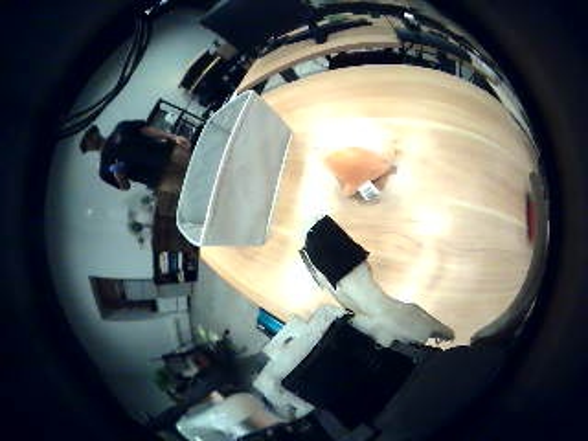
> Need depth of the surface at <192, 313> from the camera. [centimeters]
The camera is 224.4 centimeters from the surface at <192, 313>.
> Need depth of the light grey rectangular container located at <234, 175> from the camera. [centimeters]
The camera is 23.2 centimeters from the light grey rectangular container located at <234, 175>.
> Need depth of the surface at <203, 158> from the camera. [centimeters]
The camera is 35.3 centimeters from the surface at <203, 158>.
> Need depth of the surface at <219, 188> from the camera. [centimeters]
The camera is 21.2 centimeters from the surface at <219, 188>.
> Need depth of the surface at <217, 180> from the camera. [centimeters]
The camera is 20.6 centimeters from the surface at <217, 180>.
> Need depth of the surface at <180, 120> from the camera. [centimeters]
The camera is 159.4 centimeters from the surface at <180, 120>.
